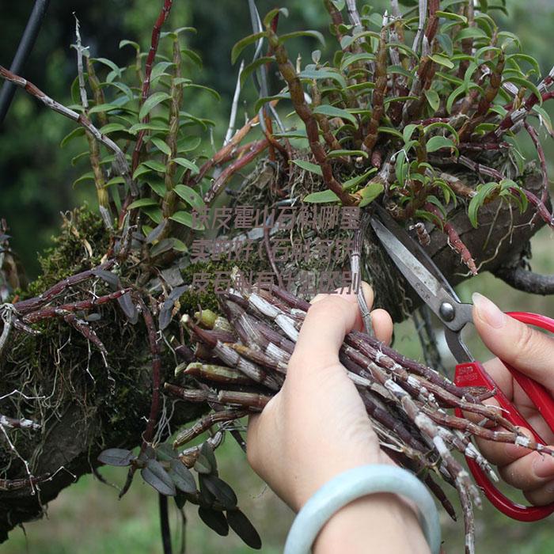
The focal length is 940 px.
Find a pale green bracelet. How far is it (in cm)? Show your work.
Position in the image: (355, 491)
Opposite edges: (297, 516), (428, 491)
Span in pixels = sqrt((428 - 297)^2 + (516 - 491)^2) = 133 px
True span ≈ 6.0 cm
Depth = focal length * true span / span in pixels = 940 * 6.0 / 133 = 42.4 cm
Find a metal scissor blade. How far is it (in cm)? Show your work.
Position in the image: (424, 281)
Opposite edges: (371, 219), (464, 325)
Span in pixels = sqrt((464 - 371)^2 + (325 - 219)^2) = 141 px
True span ≈ 7.8 cm
Depth = focal length * true span / span in pixels = 940 * 7.8 / 141 = 52.0 cm
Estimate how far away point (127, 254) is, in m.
0.530
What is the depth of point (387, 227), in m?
0.538
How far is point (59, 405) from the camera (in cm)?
53.1
